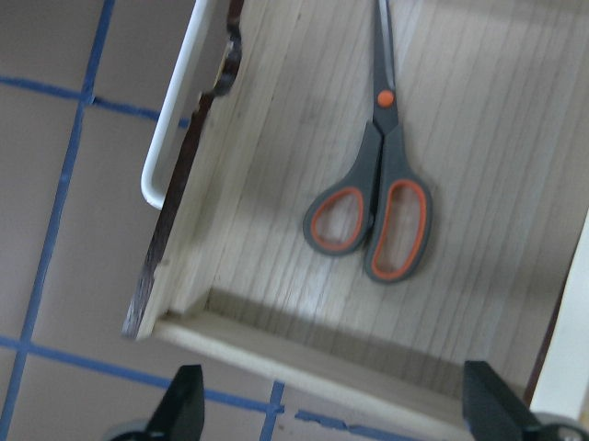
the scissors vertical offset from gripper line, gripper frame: 3.0 inches up
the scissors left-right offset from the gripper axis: 1.8 inches to the right
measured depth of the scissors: 11.5 inches
